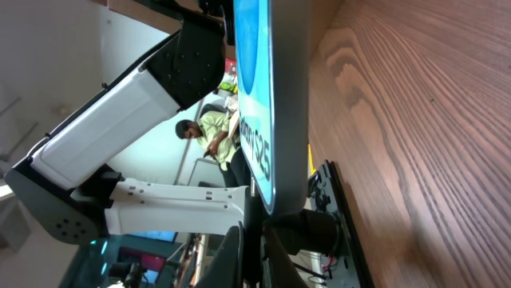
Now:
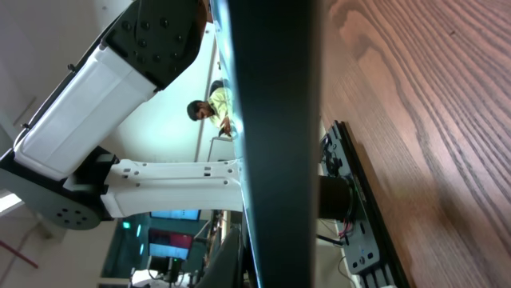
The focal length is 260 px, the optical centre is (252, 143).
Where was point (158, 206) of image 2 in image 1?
[158, 224]
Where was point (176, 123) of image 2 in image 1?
[162, 140]
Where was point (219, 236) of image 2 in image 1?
[194, 260]
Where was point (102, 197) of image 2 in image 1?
[106, 211]
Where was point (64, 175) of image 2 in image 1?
[73, 185]
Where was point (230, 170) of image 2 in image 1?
[230, 196]
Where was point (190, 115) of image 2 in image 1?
[178, 133]
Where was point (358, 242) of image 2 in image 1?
[341, 276]
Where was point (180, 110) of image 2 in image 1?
[168, 128]
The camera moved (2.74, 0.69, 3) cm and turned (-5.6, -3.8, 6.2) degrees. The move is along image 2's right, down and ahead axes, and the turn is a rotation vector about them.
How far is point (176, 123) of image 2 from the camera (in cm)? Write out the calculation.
Match in image 1: (162, 140)
Lens distortion: small
With the camera's turn undone = (162, 140) rotated by (5.6, 3.8, -6.2) degrees = (179, 124)
Disparity in x = 179 - 176 = 3 px, too small to triangulate
Estimated depth ≈ 291.3 cm
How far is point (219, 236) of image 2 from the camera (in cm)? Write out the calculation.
Match in image 1: (194, 260)
Lens distortion: small
With the camera's turn undone = (194, 260) rotated by (5.6, 3.8, -6.2) degrees = (225, 234)
Disparity in x = 225 - 219 = 6 px, too small to triangulate
Estimated depth ≈ 151.2 cm
